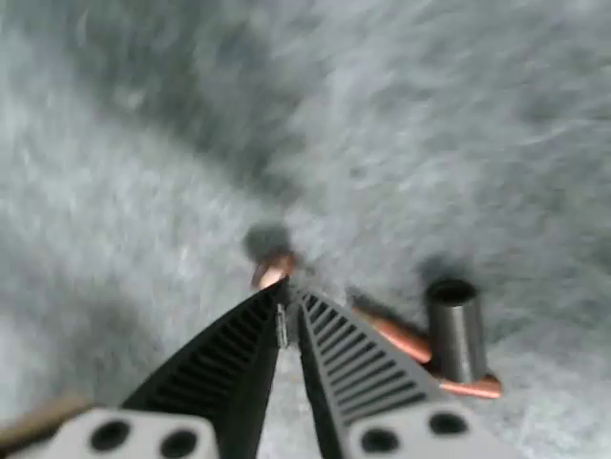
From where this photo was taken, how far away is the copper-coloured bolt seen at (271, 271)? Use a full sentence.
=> The copper-coloured bolt seen at (271, 271) appears at a camera distance of 15.3 centimeters.
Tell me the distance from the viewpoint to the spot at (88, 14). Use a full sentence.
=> Seen from the camera, the spot at (88, 14) lies at a depth of 12.7 centimeters.
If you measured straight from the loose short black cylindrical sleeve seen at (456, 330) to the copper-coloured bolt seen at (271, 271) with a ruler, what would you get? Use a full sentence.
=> The estimated distance from the copper-coloured bolt seen at (271, 271) to the loose short black cylindrical sleeve seen at (456, 330) is 6.9 centimeters.
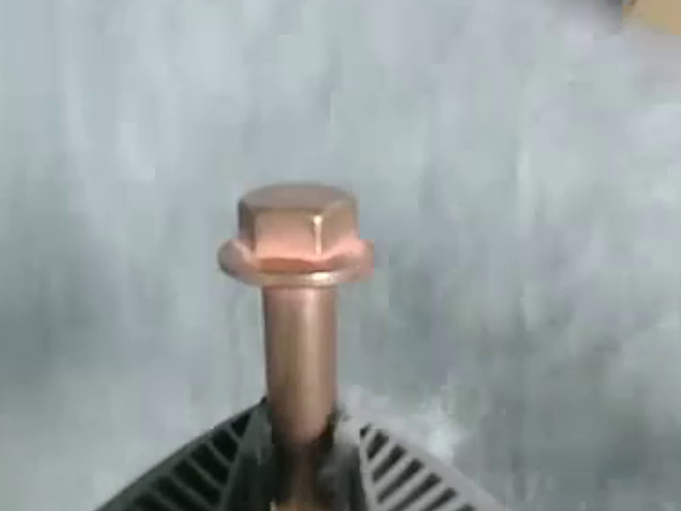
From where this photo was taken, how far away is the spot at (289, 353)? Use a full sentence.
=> The spot at (289, 353) appears at a camera distance of 12.0 centimeters.
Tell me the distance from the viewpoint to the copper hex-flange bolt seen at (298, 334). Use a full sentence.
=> Seen from the camera, the copper hex-flange bolt seen at (298, 334) lies at a depth of 11.9 centimeters.
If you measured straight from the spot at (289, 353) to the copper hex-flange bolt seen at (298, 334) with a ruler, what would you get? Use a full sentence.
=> The estimated distance from the copper hex-flange bolt seen at (298, 334) to the spot at (289, 353) is 0.3 centimeters.
